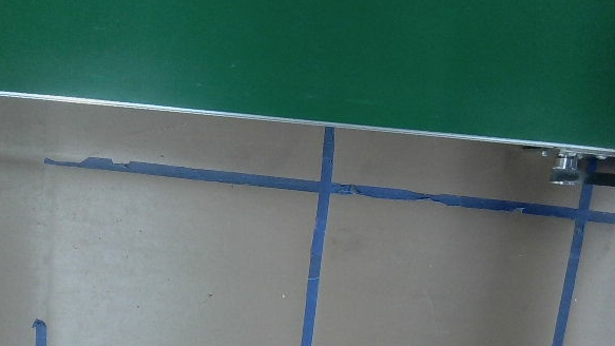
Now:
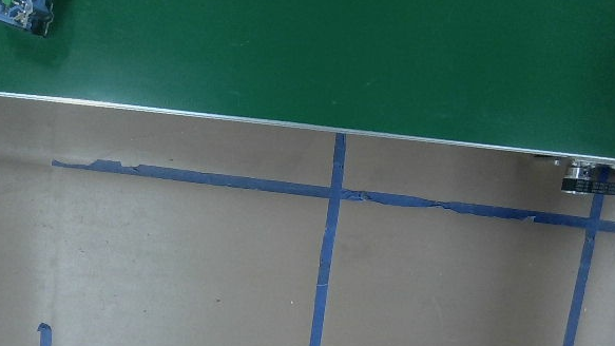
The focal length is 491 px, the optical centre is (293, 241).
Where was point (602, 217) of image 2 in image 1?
[591, 208]
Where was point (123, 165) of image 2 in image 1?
[115, 162]
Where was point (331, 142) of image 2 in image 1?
[320, 137]
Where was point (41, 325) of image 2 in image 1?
[36, 321]
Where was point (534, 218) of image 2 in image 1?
[523, 210]
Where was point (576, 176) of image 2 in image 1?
[563, 167]
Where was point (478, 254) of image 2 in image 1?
[468, 246]
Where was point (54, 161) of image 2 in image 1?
[46, 159]
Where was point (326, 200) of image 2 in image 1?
[316, 195]
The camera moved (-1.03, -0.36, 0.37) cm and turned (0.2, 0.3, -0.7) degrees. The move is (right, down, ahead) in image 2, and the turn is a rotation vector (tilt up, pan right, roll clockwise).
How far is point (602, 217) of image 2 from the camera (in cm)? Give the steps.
In image 1: (591, 208)
Lens distortion: small
With the camera's turn undone = (591, 208) rotated by (-0.2, -0.3, 0.7) degrees = (588, 213)
Disparity in x = 588 - 602 = -14 px
Pixels from centre = 588 - 293 = 295 px
Depth = (focal length * move right - pixels from centre * move ahead) / disparity = (491 * (-1.03) - 295 * 0.37) / (-14) = (-505.73 - 109.15) / (-14) = -614.88 / (-14) = 43.9 cm
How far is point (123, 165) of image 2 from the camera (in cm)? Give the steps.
In image 1: (115, 162)
Lens distortion: small
With the camera's turn undone = (115, 162) rotated by (-0.2, -0.3, 0.7) degrees = (113, 161)
Disparity in x = 113 - 123 = -10 px
Pixels from centre = 113 - 293 = -180 px
Depth = (focal length * move right - pixels from centre * move ahead) / disparity = (491 * (-1.03) - (-180) * 0.37) / (-10) = (-505.73 - (-66.6)) / (-10) = -439.13 / (-10) = 43.9 cm
